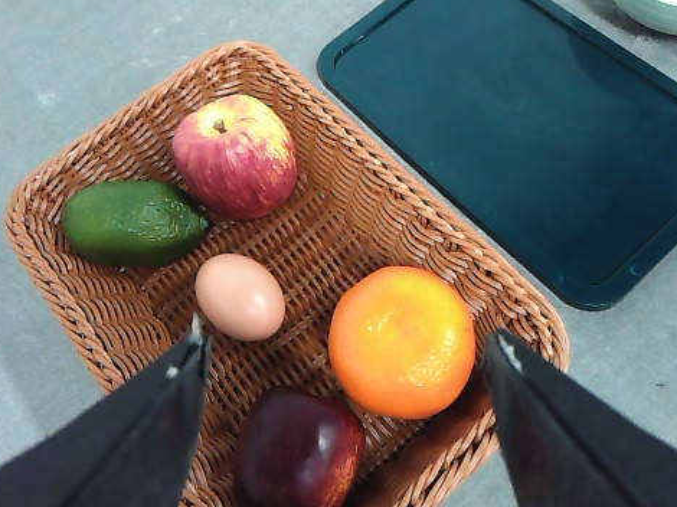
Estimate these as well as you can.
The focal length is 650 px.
Prompt: Quick one: is the egg under 4 cm wide?
Response: no

Prompt: Quick one: is the green avocado under 3.6 cm wide?
Response: no

Prompt: Quick one: is the red apple at (235,156) under 3 cm wide?
Response: no

Prompt: Measure longest side of the green avocado. Roughly is fine.
Response: 8 cm

Prompt: What's the distance from my viewpoint to the green avocado? Roughly is fine.
Response: 38 cm

